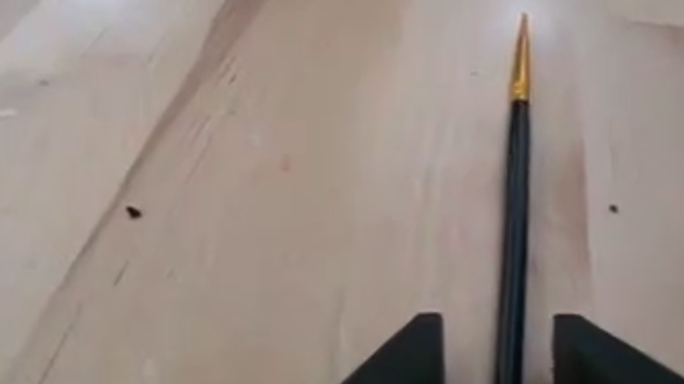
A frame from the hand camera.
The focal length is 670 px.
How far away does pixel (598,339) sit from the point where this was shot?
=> About 0.088 metres.
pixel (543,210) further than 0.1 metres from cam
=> Yes.
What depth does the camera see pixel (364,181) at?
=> About 0.146 metres.
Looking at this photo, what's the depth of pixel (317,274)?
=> About 0.129 metres.
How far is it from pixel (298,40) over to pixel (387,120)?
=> About 0.040 metres.
